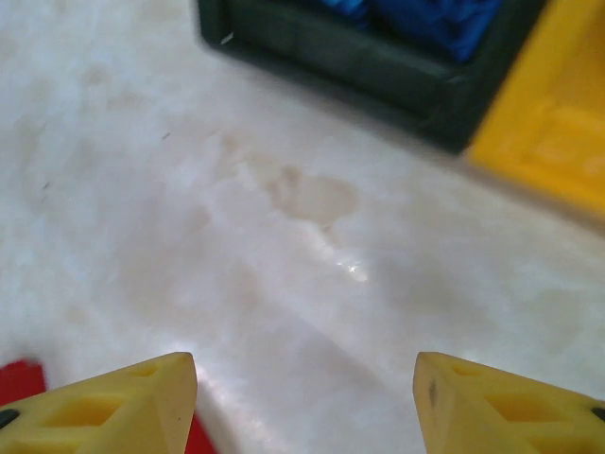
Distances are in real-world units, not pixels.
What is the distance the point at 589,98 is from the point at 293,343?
13.6cm

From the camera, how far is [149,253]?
188 millimetres

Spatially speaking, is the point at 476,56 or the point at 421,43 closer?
the point at 476,56

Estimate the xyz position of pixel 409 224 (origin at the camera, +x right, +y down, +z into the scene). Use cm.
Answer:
(4.6, -0.3, 15.9)

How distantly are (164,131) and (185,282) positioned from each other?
79mm

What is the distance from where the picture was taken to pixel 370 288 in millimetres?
160

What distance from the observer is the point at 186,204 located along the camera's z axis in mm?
186

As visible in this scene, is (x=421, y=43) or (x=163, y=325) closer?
(x=421, y=43)

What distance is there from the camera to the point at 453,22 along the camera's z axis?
5.44 inches

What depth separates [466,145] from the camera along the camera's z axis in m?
0.125

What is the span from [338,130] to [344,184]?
0.026 m

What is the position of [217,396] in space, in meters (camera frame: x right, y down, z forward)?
(-0.039, 0.077, 0.171)

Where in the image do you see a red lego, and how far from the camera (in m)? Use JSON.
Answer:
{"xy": [17, 378], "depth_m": 0.185}

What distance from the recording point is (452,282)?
0.153 metres

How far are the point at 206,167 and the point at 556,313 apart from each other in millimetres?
165

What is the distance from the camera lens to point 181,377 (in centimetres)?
8.3

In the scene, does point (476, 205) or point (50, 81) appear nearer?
point (476, 205)

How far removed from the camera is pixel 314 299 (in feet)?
0.543
